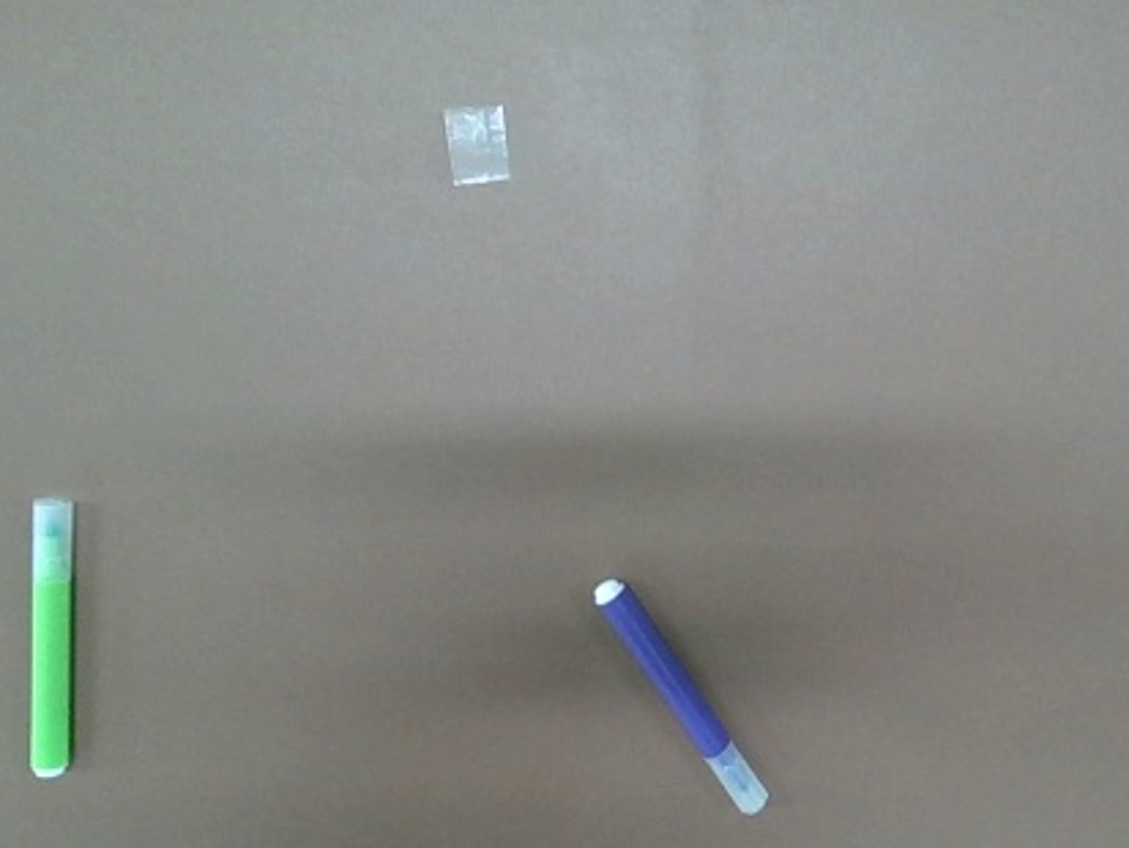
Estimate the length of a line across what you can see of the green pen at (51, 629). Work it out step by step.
Actual span ≈ 13.2 cm
Edge pixels: (51, 499), (51, 775)
Span in the image = 775 - 499 = 276 px
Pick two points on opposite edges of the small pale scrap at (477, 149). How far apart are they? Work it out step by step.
Actual span ≈ 3.0 cm
Edge pixels: (474, 108), (481, 181)
Span in the image = sqrt((481 - 474)^2 + (181 - 108)^2) = 73 px
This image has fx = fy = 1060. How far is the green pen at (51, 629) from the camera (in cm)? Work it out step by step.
Distance from the camera = focal length * actual span / span in the image = 1060 * 13.2 / 276 = 50.7 cm
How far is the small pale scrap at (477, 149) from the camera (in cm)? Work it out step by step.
Distance from the camera = focal length * actual span / span in the image = 1060 * 3.0 / 73 = 43.6 cm
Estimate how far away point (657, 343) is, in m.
0.463
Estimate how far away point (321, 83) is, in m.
0.435
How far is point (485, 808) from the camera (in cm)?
51.4
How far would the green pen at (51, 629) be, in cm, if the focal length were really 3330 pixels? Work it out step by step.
Distance from the camera = focal length * actual span / span in the image = 3330 * 13.2 / 276 = 159.3 cm
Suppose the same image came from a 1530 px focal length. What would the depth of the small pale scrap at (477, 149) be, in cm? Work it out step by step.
Distance from the camera = focal length * actual span / span in the image = 1530 * 3.0 / 73 = 62.9 cm
